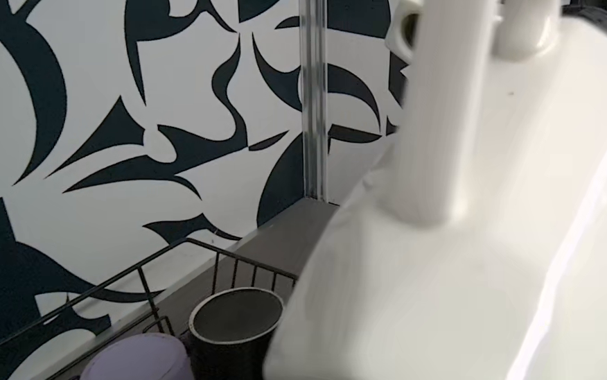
Which one is deeper in the image, the spot at pixel x=80, y=211 or the spot at pixel x=465, y=356? Answer: spot at pixel x=80, y=211
Can you tell if the spot at pixel x=207, y=94 is more than 0.6 m away from the camera? Reply YES or NO. Answer: YES
Camera-to-spot at pixel x=457, y=256 range? Answer in m. Answer: 0.085
Is the spot at pixel x=493, y=213 at a shallower depth than the spot at pixel x=242, y=48? Reply YES or NO. Answer: YES
Based on this photo, what's the distance between the spot at pixel x=80, y=211 and the spot at pixel x=207, y=94? Answer in m. Answer: 0.227
depth from camera for the spot at pixel x=69, y=82
Answer in m. Answer: 0.612
